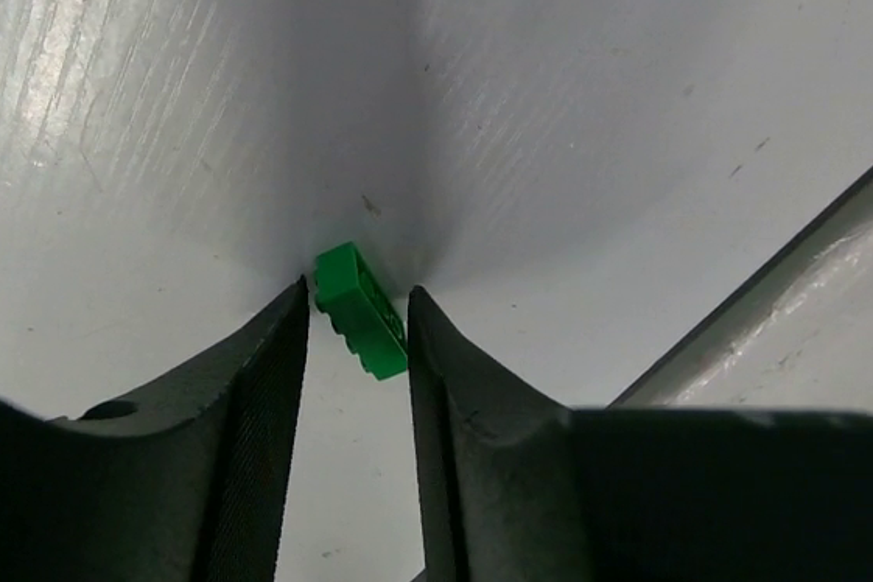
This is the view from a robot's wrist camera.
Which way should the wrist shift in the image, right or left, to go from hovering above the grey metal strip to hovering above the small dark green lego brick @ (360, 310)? left
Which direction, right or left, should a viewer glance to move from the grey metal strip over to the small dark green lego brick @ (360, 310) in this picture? left
